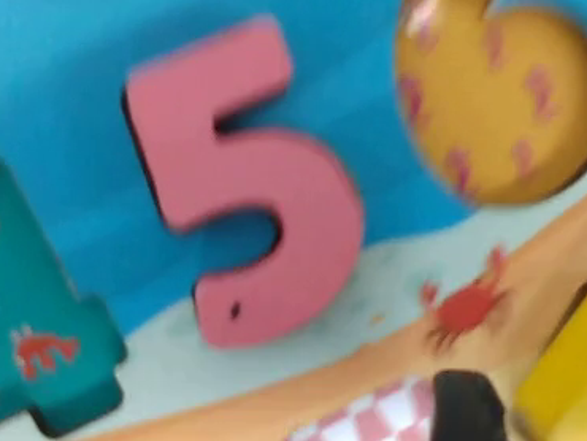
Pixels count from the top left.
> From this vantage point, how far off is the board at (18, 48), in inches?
4.5in
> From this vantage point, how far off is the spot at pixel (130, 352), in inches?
5.0in
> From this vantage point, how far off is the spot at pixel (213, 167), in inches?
4.5in
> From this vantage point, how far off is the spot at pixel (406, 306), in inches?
5.1in
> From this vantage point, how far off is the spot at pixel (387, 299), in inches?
5.0in
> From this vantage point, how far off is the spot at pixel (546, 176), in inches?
5.0in
